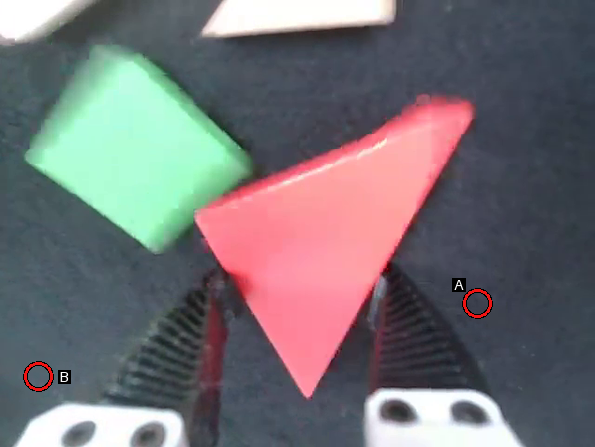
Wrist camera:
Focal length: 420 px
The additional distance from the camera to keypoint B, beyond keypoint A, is 3.3 cm.
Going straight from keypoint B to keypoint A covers 15.3 cm.
